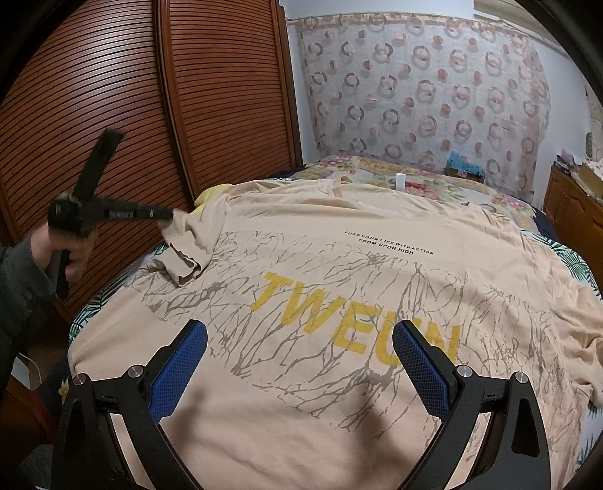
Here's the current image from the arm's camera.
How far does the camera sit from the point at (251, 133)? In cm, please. 98.2
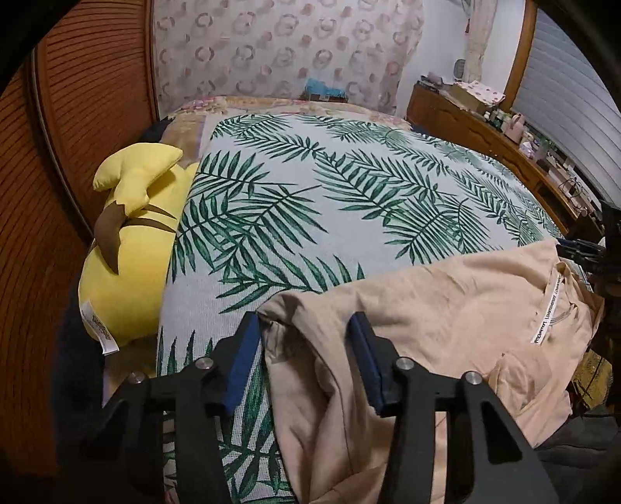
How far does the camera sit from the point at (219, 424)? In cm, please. 8.8
